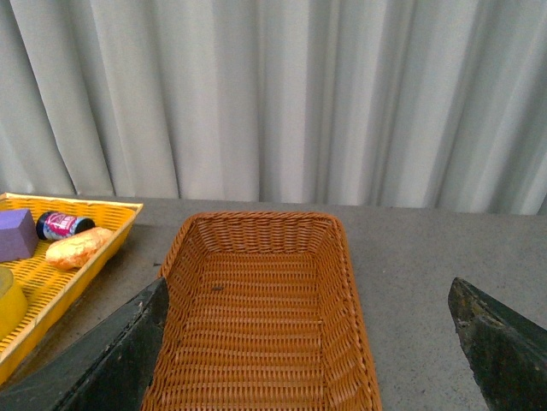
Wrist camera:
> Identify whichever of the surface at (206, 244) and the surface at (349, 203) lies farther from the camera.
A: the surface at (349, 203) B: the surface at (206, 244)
A
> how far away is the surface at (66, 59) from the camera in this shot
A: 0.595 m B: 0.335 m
A
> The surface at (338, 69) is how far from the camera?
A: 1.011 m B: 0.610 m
B
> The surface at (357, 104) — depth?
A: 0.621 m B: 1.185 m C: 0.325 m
A
